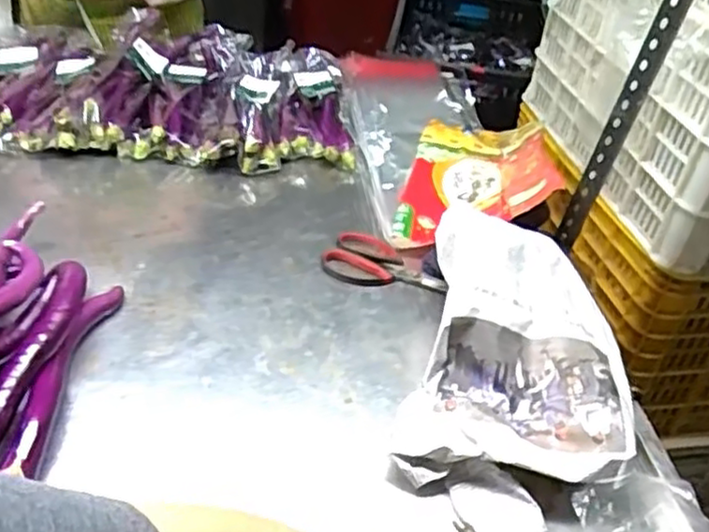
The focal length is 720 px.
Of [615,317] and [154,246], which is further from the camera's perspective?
[615,317]

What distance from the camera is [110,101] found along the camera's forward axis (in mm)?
1075

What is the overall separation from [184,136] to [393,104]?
0.399 metres

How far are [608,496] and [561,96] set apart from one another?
84.3 cm

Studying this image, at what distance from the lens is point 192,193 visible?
1.063 metres

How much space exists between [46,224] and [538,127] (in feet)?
2.481

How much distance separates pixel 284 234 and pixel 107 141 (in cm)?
32.2

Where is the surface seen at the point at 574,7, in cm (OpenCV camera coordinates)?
(37.3, -43.9, 122.2)

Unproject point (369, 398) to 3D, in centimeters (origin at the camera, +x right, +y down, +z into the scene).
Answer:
(1.5, 13.6, 74.0)

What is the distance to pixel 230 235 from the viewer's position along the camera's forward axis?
94.0 centimetres

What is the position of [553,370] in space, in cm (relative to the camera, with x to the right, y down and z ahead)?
(19.8, 10.4, 71.9)

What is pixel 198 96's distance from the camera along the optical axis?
118.4cm

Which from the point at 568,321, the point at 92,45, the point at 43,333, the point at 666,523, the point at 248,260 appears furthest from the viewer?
the point at 92,45

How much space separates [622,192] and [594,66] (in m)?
0.221

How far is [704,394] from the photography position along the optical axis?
1.185 metres

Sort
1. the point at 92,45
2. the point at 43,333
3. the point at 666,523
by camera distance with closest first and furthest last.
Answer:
the point at 666,523, the point at 43,333, the point at 92,45

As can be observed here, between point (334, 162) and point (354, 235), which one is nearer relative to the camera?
point (354, 235)

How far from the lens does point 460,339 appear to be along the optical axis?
2.404 ft

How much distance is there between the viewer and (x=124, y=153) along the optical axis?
3.481 ft

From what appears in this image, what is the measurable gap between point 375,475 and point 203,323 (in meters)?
0.266

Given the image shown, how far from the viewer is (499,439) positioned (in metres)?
0.659

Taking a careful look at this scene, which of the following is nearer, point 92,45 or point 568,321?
point 568,321

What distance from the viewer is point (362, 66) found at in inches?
53.92
